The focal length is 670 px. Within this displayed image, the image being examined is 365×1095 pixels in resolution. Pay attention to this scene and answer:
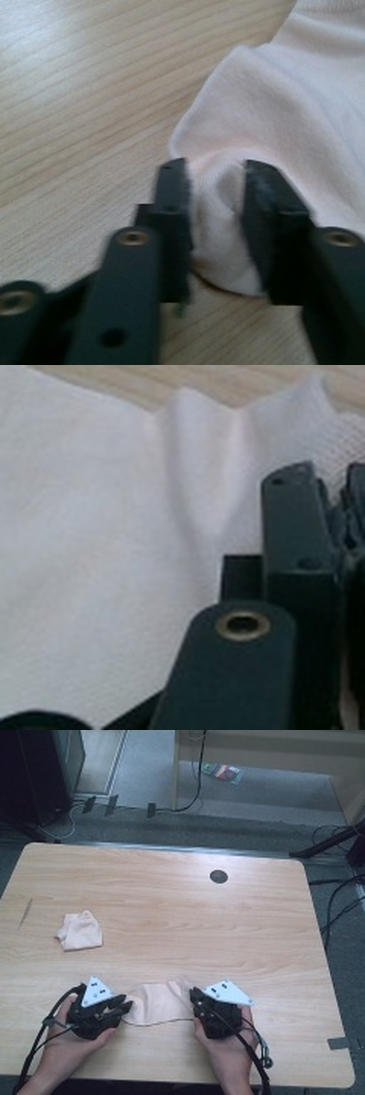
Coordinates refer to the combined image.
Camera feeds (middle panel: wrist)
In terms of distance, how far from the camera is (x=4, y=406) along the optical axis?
17.5 cm

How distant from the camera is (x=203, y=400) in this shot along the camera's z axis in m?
0.165

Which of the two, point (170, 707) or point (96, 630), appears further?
point (96, 630)

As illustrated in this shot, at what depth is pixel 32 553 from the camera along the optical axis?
14.6cm

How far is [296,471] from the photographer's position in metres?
0.104

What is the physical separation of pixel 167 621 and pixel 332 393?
7.4cm

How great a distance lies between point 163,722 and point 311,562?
29 mm

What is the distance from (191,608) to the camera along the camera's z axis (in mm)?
127

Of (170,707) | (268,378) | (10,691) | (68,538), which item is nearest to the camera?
(170,707)

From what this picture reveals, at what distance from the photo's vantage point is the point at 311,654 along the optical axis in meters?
0.079

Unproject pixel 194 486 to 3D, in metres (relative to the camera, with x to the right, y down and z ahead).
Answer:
(0.003, -0.013, 0.144)

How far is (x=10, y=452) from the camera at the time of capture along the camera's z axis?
16.8 cm

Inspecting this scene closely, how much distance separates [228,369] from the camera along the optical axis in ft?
0.568

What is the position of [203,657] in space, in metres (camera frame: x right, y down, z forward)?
(0.002, 0.011, 0.068)

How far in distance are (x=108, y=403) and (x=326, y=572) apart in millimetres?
110

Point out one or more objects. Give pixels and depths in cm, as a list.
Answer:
- sock (10, 532): 15.2 cm

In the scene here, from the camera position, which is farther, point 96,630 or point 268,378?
point 268,378

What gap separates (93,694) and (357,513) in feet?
0.184
